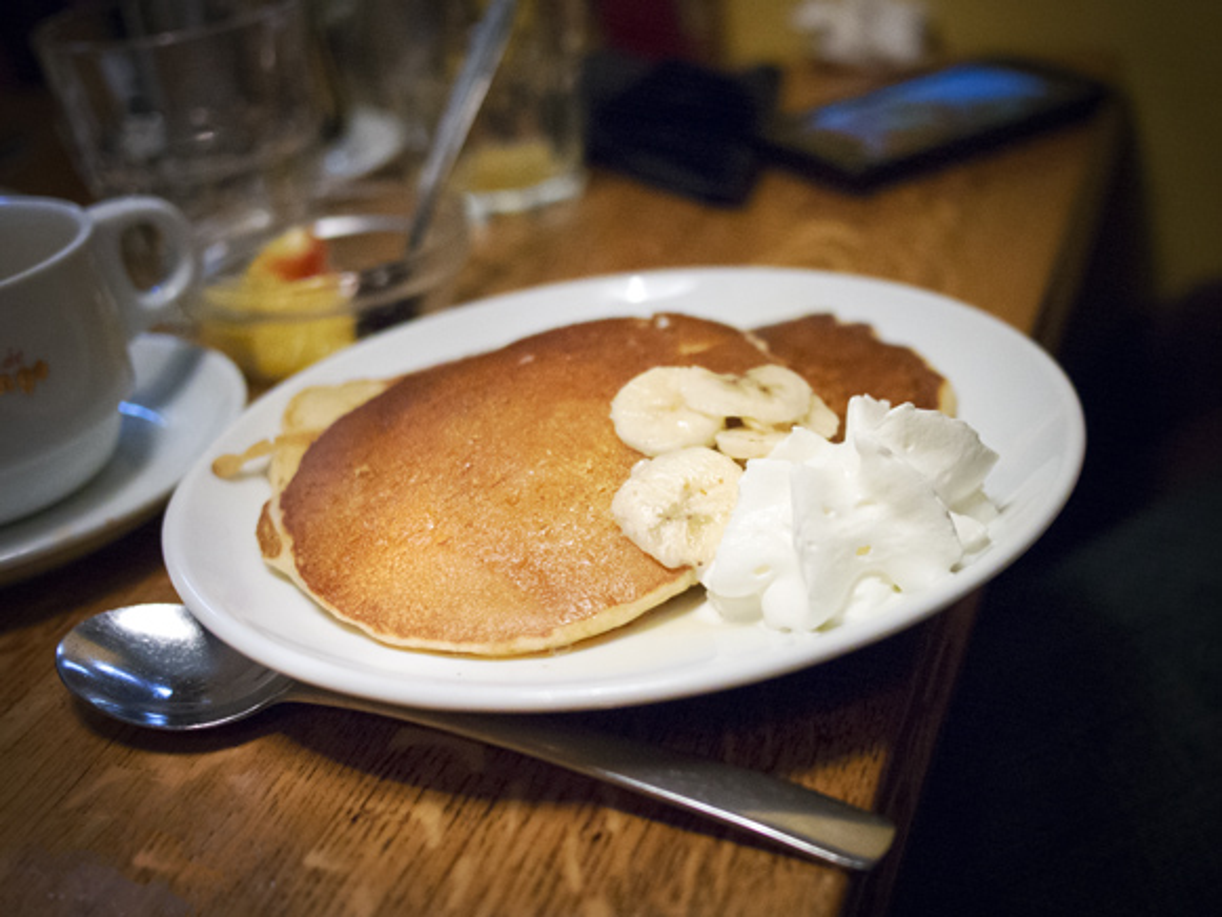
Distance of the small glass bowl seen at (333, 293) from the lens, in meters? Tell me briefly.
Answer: Close to 0.470m.
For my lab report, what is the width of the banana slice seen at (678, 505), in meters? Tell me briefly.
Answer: Something like 0.031m.
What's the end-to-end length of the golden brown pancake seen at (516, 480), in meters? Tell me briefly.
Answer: 0.169m.
